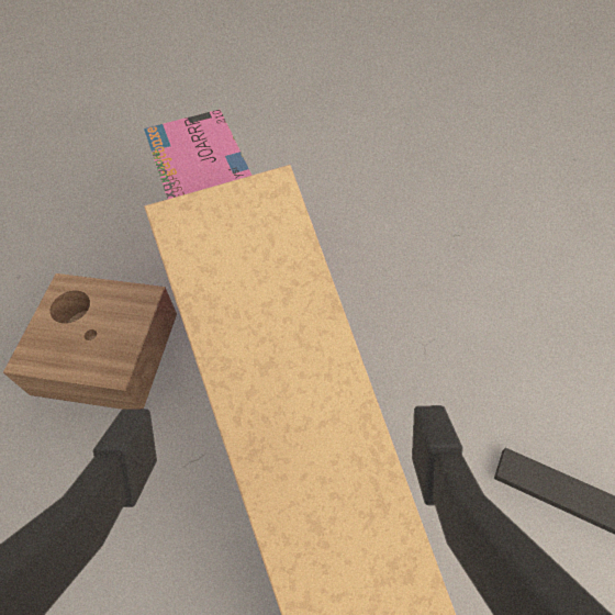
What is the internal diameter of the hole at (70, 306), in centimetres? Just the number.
2.2
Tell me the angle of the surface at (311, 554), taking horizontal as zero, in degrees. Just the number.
26
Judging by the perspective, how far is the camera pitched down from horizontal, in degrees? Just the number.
57
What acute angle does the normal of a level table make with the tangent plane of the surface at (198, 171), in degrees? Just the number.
90
